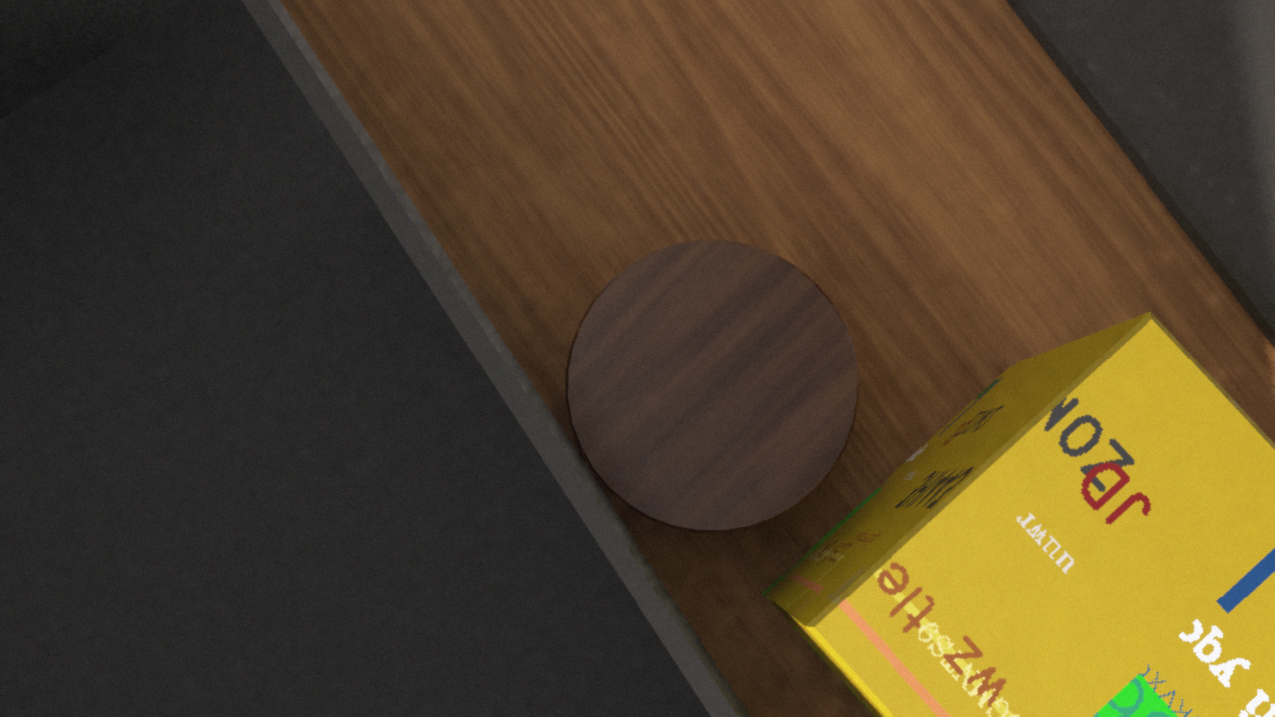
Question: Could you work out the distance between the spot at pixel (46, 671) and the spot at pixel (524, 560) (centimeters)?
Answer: 9.0cm

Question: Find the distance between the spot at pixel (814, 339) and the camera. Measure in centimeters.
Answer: 30.0cm

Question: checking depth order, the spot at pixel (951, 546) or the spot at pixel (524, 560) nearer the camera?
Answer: the spot at pixel (951, 546)

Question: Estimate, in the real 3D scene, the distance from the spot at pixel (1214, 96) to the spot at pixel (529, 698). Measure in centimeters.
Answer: 16.8cm

